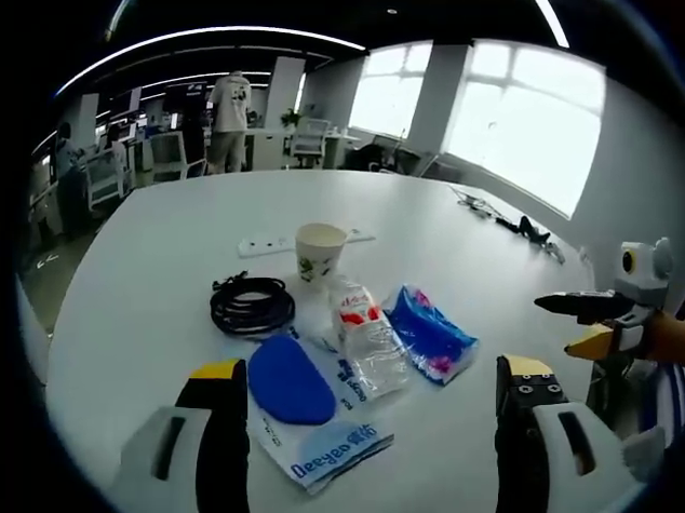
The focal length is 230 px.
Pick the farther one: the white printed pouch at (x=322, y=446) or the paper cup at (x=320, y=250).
The paper cup

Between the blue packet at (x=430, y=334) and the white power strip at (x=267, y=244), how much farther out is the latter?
15.2 cm

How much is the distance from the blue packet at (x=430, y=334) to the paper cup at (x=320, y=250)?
18.0 cm

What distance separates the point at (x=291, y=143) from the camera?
275.8 cm

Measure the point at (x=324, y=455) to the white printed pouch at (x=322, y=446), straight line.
1.0 cm

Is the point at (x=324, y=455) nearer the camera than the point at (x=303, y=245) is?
Yes

